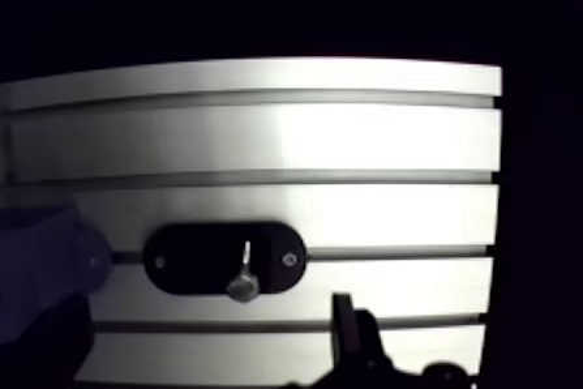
- the glossy black oblong holder length estimate: 4.1 inches
- width of the glossy black oblong holder in scene: 1.7 inches
- distance between the matt blue cube-shaped block located at x=8, y=257 and the glossy black oblong holder located at x=194, y=251: 4.5 inches
- the matt blue cube-shaped block vs the glossy black oblong holder nearer: the matt blue cube-shaped block
